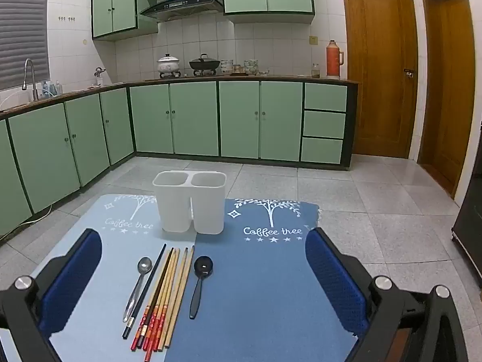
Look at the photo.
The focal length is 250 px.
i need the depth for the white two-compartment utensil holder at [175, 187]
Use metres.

0.492 m

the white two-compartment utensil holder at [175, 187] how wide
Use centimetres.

14.1 cm

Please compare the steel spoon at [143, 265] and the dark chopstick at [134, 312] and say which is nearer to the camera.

The dark chopstick

